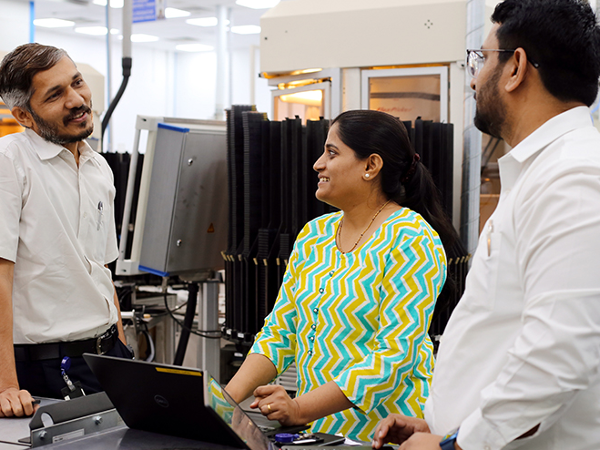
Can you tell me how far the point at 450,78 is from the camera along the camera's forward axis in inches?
135

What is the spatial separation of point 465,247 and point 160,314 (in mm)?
1841

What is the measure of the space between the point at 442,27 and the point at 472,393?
2.48 m

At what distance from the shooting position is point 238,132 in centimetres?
318

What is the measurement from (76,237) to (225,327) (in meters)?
1.28

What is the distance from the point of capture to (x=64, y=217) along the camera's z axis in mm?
2082

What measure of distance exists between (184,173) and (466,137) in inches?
50.7

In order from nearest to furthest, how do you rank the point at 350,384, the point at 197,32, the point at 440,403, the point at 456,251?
the point at 440,403, the point at 350,384, the point at 456,251, the point at 197,32

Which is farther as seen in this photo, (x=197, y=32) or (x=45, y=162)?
(x=197, y=32)

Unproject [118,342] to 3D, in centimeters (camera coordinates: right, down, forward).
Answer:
(-55, 36, 227)

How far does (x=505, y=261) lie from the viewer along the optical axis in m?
1.17

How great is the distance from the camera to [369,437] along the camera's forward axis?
186 centimetres

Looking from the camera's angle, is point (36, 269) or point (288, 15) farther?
point (288, 15)

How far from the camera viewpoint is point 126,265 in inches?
126

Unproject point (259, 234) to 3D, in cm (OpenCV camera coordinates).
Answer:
(-17, 4, 312)

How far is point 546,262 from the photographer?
3.46 feet

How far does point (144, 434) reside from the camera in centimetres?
147

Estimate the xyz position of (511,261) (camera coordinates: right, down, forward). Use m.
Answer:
(0.34, 0.06, 1.16)

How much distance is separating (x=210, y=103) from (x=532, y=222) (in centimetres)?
1573

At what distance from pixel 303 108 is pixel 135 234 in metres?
1.29

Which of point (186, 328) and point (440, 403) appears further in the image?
point (186, 328)

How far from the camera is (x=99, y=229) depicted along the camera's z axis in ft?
7.35

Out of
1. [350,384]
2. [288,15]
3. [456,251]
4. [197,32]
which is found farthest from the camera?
[197,32]
